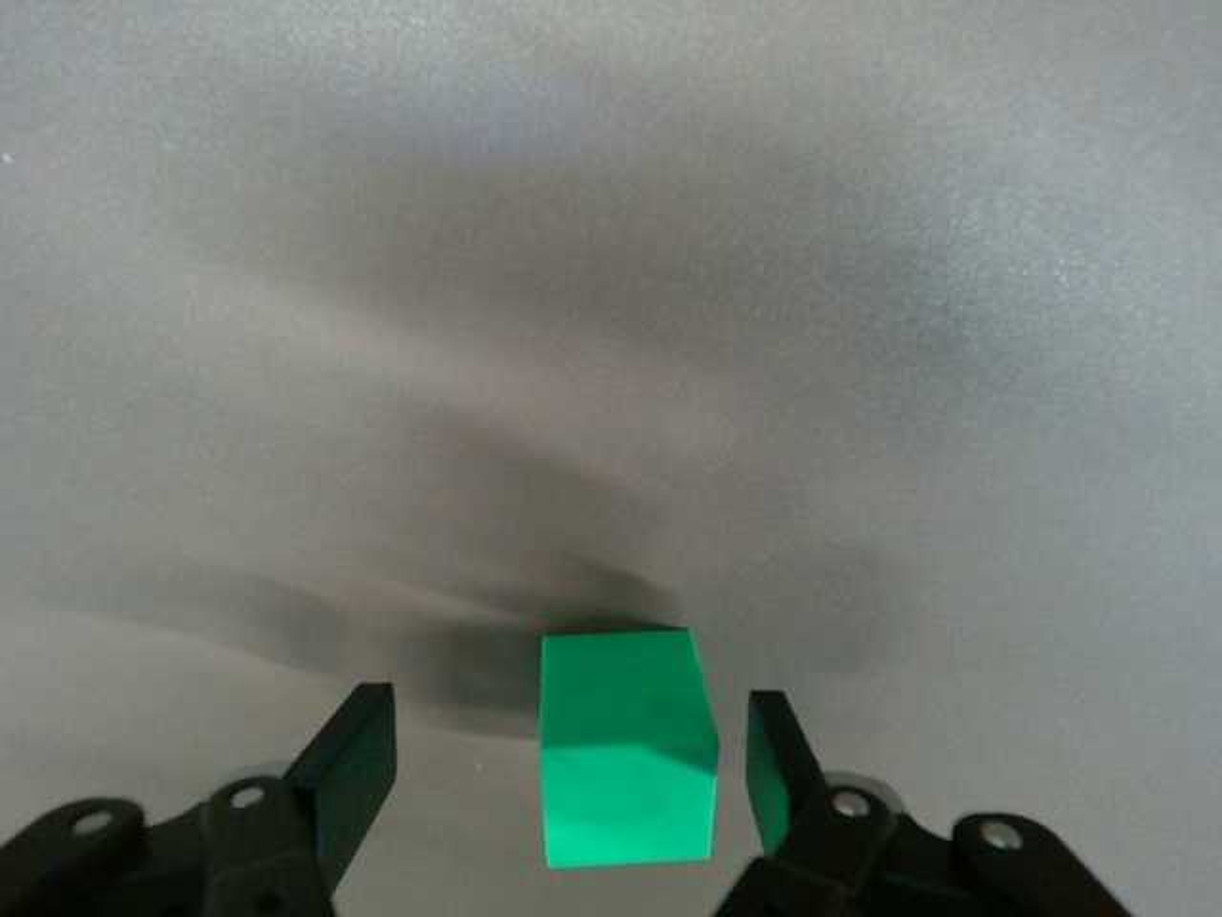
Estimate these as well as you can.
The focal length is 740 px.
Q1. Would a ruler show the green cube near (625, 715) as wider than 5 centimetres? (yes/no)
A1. no

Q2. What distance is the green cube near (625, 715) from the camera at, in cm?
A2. approximately 14.0 centimetres

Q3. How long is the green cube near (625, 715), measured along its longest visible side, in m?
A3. approximately 0.044 metres

